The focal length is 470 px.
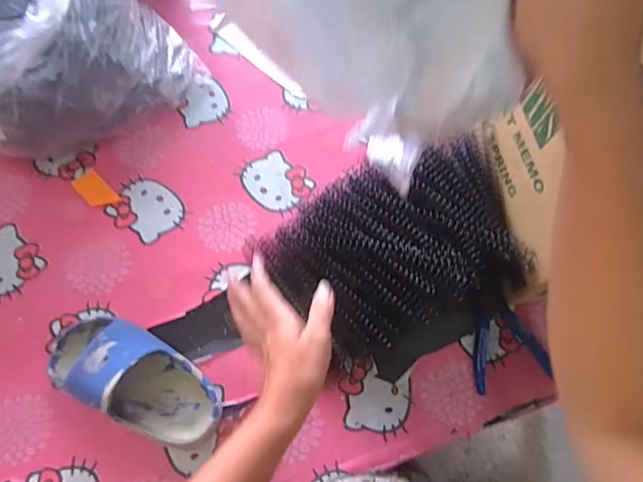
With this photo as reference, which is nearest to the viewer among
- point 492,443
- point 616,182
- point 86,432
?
point 616,182

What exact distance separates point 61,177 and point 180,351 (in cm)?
26.4

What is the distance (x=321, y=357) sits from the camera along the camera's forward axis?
390 millimetres

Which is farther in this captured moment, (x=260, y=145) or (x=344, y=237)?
(x=260, y=145)

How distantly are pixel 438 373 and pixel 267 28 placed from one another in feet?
1.27

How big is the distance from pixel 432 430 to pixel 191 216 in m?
0.35

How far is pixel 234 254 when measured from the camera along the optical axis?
1.778ft

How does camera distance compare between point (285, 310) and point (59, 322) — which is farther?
point (59, 322)

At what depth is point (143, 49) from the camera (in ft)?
1.86

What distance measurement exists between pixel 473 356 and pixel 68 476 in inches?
16.43

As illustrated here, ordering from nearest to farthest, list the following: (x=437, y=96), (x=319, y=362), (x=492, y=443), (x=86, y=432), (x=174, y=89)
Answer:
1. (x=437, y=96)
2. (x=319, y=362)
3. (x=86, y=432)
4. (x=174, y=89)
5. (x=492, y=443)

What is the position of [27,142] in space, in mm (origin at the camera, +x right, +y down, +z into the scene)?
(-312, -105, 502)

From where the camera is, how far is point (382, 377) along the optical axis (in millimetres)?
495

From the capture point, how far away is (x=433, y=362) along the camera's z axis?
50.4cm

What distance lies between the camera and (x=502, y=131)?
0.49 metres

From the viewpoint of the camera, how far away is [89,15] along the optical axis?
505 millimetres

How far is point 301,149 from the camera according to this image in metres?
0.60

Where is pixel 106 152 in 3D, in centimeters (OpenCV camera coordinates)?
(-26.5, -10.9, 58.4)

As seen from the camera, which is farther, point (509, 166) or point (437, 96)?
point (509, 166)

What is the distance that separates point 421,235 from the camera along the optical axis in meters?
0.47

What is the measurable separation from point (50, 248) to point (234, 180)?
0.22 metres

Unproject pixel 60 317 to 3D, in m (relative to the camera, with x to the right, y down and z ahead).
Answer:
(-0.278, 0.081, 0.504)
